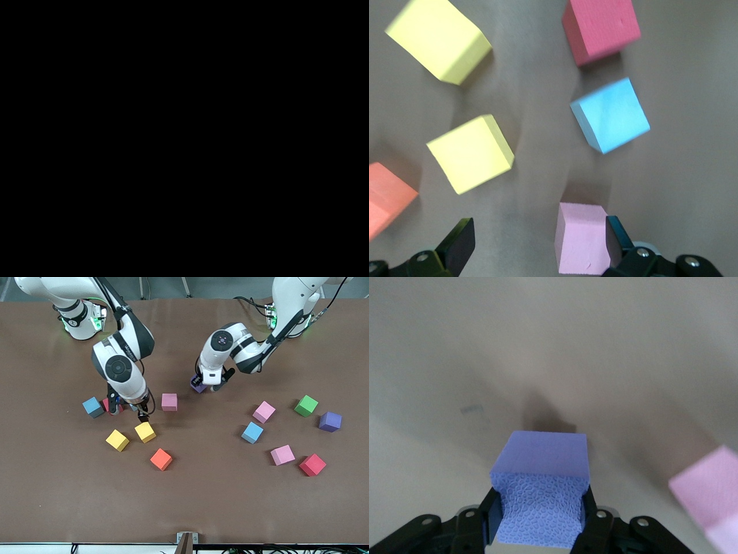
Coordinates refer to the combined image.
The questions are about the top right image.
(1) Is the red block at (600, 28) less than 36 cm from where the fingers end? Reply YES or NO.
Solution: YES
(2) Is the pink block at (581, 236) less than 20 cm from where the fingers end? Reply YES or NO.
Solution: YES
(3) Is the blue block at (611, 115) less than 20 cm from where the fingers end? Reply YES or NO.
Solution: YES
